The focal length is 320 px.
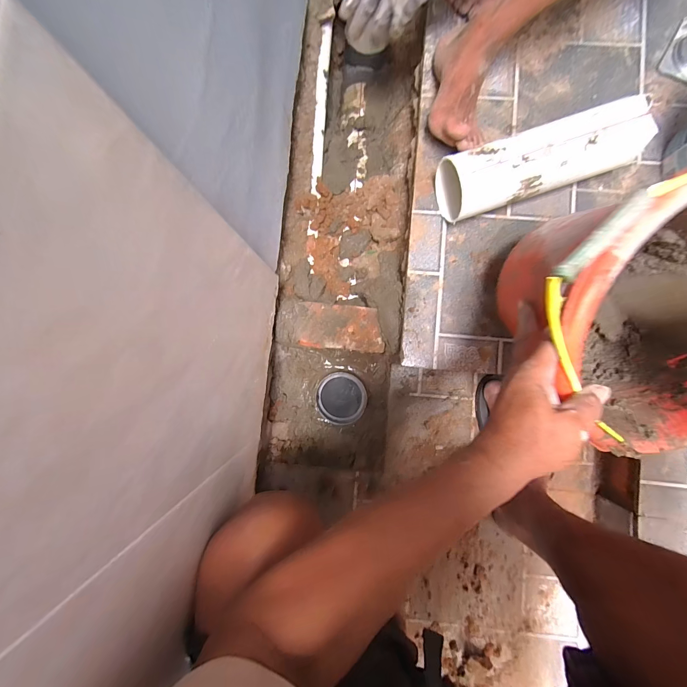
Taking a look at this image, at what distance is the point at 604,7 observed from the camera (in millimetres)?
529

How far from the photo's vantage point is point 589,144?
43.2 centimetres

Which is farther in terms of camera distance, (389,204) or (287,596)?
(389,204)

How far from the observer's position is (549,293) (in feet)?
0.80

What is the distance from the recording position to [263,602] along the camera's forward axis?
0.23m

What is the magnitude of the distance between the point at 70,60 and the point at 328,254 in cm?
49.8

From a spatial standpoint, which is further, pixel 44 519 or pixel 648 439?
pixel 648 439

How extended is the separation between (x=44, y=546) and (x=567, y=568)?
0.46 m

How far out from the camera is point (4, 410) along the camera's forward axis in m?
0.12

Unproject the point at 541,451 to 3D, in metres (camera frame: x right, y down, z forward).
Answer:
(0.155, 0.085, 0.249)

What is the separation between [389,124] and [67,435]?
0.75m

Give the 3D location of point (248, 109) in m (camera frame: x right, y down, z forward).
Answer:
(-0.105, -0.259, 0.350)

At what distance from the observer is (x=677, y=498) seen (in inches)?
18.87

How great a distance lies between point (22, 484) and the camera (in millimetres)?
133

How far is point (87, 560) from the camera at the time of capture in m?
0.17

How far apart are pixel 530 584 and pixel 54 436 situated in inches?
29.05

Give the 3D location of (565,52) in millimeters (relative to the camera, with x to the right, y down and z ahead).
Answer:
(371, -485, 527)

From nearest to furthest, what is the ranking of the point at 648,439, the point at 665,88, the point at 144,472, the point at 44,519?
the point at 44,519
the point at 144,472
the point at 648,439
the point at 665,88

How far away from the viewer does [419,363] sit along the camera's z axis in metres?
0.51

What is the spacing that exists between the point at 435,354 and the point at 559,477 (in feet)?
1.04

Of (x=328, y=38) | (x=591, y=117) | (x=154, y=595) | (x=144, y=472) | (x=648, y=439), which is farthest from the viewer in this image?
(x=328, y=38)

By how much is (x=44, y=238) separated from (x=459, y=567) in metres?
0.70

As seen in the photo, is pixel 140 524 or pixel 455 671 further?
pixel 455 671
